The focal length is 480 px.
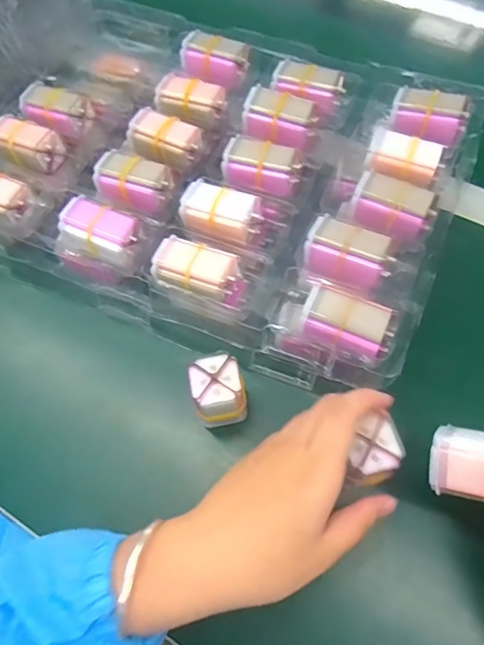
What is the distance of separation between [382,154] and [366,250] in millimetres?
97

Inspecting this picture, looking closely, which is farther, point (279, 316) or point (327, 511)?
point (279, 316)

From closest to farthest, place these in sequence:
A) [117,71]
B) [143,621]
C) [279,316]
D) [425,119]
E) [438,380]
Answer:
1. [143,621]
2. [279,316]
3. [425,119]
4. [438,380]
5. [117,71]

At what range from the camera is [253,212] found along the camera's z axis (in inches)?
14.20

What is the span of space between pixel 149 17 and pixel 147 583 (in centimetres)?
51.6

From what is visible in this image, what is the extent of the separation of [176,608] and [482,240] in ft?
1.300

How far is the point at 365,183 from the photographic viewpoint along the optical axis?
1.184ft

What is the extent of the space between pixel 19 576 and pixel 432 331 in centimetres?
38.9

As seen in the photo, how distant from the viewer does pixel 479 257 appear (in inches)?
17.65

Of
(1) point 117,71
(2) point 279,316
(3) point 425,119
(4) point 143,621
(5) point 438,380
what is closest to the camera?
(4) point 143,621

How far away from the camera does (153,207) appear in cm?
38.3

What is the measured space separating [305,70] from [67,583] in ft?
1.379

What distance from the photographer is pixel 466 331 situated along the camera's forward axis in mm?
450

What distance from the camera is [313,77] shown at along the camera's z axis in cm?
41.6

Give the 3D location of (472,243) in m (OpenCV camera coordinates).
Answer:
(0.217, -0.075, 0.449)

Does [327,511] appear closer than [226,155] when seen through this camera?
Yes

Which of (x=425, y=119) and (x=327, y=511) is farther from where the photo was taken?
(x=425, y=119)

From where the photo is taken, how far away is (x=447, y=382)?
448mm

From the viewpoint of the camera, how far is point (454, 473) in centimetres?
26.1

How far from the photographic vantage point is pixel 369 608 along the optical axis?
40.3cm

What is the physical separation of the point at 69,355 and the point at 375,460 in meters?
0.276

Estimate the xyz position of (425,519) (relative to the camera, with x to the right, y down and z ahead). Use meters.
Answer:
(0.159, 0.171, 0.413)

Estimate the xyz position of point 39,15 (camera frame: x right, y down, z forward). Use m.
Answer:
(-0.213, -0.323, 0.502)
